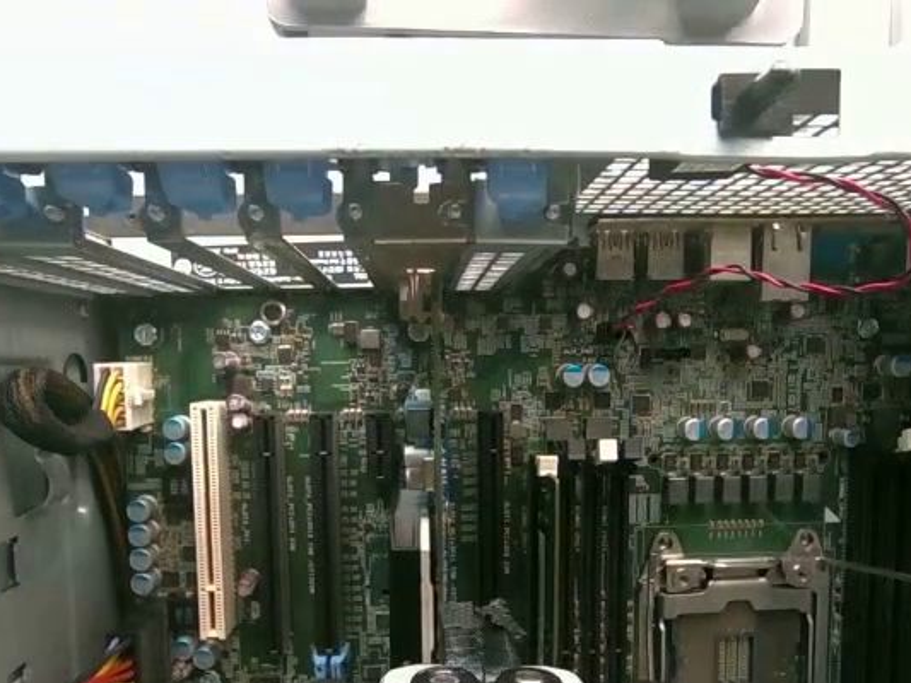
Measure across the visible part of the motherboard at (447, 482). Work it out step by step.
Real size ~ 27.3 cm
Edge pixels: (129, 481), (847, 485)
Size in the image = sqrt((847 - 129)**2 + (485 - 481)**2) = 718 px
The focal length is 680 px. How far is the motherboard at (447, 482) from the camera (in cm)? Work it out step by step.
Distance from the camera = focal length * real size / size in the image = 680 * 27.3 / 718 = 25.9 cm
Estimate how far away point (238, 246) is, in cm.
16.1
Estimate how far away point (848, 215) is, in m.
0.216
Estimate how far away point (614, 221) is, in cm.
21.6
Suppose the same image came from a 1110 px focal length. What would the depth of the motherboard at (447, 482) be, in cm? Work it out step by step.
Distance from the camera = focal length * real size / size in the image = 1110 * 27.3 / 718 = 42.2 cm
